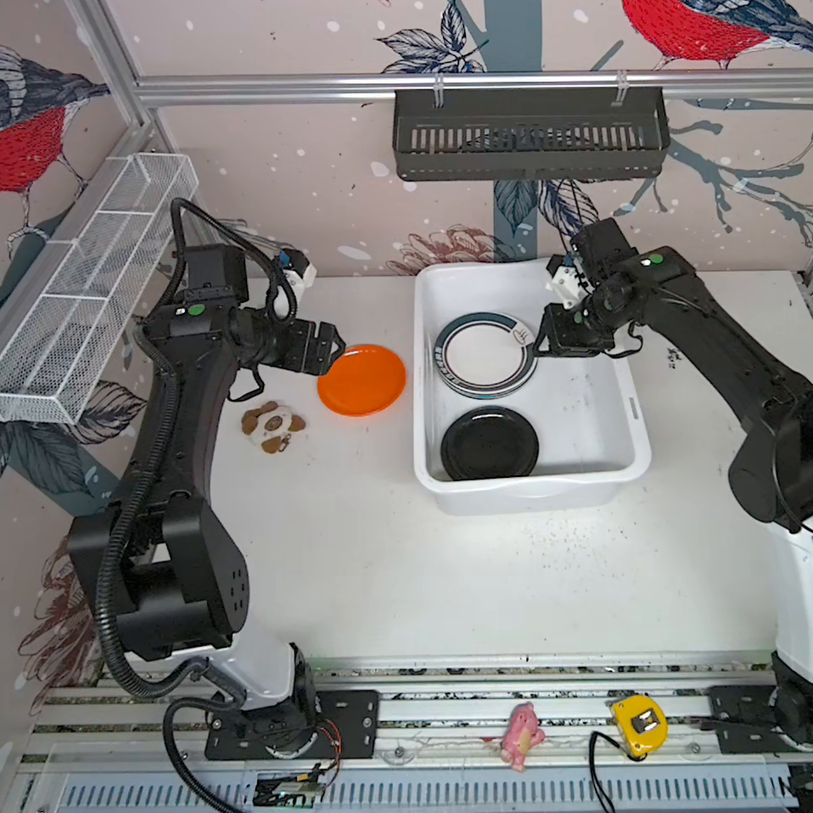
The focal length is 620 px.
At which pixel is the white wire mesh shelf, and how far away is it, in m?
(141, 196), 0.926 m
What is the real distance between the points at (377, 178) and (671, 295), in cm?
64.3
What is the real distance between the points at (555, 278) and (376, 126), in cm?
41.4
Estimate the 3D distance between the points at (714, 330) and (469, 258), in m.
0.699
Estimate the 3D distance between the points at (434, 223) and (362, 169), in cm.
16.8
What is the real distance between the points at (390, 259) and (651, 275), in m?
0.687
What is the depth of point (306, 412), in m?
1.041
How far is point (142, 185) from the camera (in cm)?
94.3
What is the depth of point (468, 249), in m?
1.234
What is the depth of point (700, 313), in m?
0.635
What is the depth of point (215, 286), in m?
0.654
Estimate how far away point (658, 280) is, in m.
0.669
